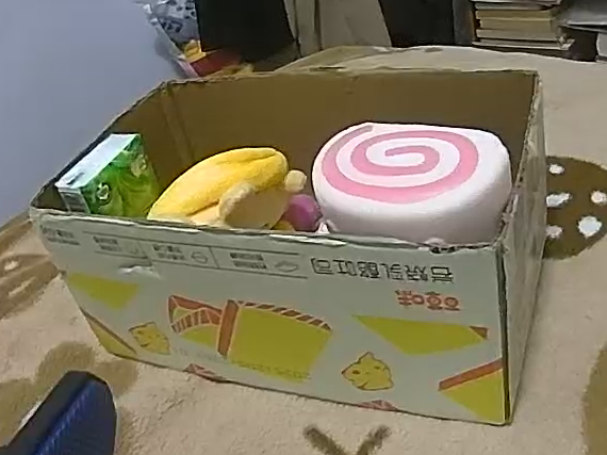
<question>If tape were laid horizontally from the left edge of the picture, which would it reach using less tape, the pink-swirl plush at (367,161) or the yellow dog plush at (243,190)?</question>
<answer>the yellow dog plush</answer>
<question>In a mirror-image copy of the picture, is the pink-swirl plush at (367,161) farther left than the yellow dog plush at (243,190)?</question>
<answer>yes</answer>
